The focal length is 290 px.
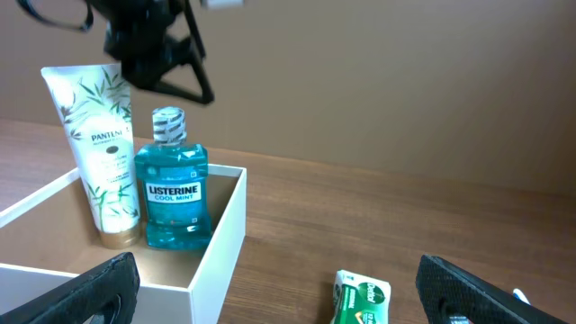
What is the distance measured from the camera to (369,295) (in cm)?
28.5

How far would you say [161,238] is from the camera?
0.347m

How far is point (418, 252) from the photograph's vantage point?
39.3 centimetres

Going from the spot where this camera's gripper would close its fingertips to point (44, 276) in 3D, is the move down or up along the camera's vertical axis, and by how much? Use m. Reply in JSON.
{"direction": "down", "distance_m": 0.041}

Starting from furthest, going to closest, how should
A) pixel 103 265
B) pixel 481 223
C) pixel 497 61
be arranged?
1. pixel 497 61
2. pixel 481 223
3. pixel 103 265

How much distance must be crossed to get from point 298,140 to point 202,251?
0.332 metres

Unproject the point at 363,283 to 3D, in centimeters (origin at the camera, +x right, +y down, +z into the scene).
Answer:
(8.0, 12.6, 29.8)

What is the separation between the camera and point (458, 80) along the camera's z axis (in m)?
0.525

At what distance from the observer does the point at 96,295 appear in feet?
0.239

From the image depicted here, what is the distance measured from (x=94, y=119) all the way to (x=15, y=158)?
40.9 cm

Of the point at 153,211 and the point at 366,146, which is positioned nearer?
the point at 153,211

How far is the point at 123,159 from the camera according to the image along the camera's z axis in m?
0.319

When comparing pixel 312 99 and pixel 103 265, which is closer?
pixel 103 265

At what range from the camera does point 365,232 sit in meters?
0.425

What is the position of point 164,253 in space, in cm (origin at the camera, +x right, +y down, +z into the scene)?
(-14.7, 11.2, 35.3)

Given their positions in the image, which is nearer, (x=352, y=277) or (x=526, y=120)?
(x=352, y=277)

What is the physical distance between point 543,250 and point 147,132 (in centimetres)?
76.6

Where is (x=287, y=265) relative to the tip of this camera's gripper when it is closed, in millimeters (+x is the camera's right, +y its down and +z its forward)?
(3, 92, 258)

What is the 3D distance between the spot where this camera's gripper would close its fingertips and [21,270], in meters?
0.202

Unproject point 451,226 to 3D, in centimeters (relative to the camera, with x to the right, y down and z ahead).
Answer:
(26.0, 10.2, 45.4)

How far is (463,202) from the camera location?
52.7 cm

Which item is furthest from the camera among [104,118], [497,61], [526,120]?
[526,120]

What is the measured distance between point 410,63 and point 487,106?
0.543ft

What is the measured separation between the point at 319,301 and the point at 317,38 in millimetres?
436

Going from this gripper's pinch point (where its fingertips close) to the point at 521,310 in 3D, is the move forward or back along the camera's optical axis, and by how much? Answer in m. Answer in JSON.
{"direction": "back", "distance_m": 0.035}

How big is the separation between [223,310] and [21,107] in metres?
0.768

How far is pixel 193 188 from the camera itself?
326 millimetres
